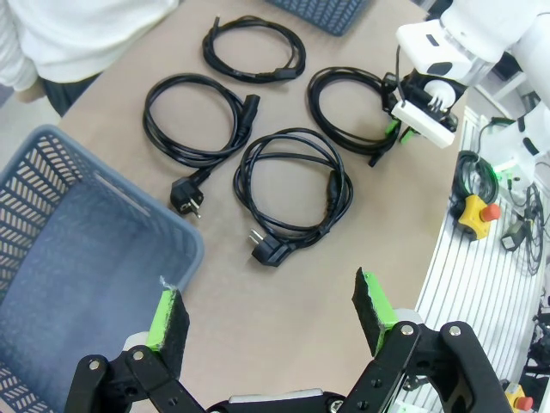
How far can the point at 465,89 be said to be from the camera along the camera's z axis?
0.314 metres

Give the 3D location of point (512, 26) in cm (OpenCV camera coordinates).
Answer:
(25.1, -19.7, 21.8)

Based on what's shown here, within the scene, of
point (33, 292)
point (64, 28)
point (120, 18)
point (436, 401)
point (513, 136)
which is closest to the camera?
point (33, 292)

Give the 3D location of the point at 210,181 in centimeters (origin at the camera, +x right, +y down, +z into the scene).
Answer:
(-8.6, -3.8, 40.1)

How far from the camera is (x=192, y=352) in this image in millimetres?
338

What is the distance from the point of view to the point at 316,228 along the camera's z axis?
0.399 m

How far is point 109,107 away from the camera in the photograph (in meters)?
0.396

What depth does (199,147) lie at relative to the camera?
41.1 centimetres

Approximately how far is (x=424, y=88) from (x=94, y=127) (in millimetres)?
440

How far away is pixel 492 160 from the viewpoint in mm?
699

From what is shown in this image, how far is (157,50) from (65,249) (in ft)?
1.113

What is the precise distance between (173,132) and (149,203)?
0.614 feet

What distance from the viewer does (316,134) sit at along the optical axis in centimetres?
43.2

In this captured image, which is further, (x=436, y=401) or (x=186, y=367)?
(x=436, y=401)

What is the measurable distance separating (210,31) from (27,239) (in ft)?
1.371

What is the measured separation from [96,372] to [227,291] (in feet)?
0.957

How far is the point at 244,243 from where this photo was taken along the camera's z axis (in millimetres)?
389

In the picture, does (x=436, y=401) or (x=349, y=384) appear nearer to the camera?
(x=349, y=384)

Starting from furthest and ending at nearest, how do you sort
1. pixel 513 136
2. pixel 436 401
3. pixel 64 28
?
1. pixel 513 136
2. pixel 436 401
3. pixel 64 28

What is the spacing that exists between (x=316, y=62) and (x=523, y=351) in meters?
0.916

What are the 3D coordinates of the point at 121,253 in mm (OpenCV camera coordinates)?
(-191, 52, 349)

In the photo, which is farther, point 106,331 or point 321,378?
point 321,378

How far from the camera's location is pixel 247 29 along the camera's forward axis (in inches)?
19.34
